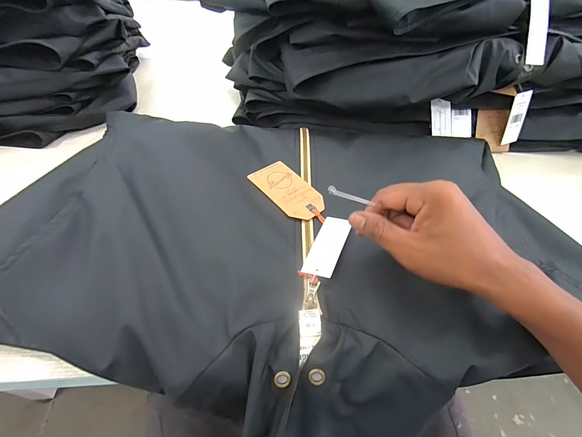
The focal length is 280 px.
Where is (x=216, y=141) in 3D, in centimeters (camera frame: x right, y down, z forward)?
(-10.2, -10.5, 38.9)

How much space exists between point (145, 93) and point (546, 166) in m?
0.742

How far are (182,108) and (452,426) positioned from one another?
69.7 centimetres

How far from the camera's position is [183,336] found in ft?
0.765

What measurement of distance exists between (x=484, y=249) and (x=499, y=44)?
1.119ft

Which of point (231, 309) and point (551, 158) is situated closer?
point (231, 309)

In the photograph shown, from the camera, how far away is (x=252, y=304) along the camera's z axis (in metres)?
0.257

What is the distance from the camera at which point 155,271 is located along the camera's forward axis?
25.1 cm

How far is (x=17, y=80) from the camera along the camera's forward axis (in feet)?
1.247

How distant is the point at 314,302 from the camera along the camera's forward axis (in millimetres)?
270

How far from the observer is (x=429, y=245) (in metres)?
0.216

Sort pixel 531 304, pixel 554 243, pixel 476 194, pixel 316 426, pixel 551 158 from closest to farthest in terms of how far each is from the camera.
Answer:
pixel 531 304, pixel 316 426, pixel 554 243, pixel 476 194, pixel 551 158

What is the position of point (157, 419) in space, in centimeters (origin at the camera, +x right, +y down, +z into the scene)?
(-20.4, 30.6, 43.3)

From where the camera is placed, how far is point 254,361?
23.7cm

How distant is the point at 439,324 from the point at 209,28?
81.7 cm

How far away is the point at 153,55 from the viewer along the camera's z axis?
0.664 m

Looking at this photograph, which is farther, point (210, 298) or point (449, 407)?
point (449, 407)

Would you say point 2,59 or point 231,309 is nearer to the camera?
point 231,309

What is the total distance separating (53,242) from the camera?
23.5cm

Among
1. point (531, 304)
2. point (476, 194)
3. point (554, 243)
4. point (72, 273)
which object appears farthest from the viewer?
point (476, 194)

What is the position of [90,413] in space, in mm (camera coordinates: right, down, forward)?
(-612, 595, 866)

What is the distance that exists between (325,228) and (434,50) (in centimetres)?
28.8
